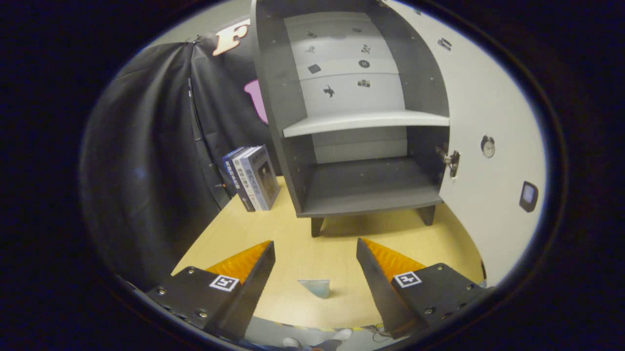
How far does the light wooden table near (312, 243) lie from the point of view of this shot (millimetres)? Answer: 426
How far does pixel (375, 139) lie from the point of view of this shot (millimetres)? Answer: 544
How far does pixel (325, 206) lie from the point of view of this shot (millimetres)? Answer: 372
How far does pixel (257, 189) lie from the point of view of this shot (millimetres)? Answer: 556
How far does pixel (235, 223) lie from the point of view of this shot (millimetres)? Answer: 565
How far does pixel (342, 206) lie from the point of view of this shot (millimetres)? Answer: 362
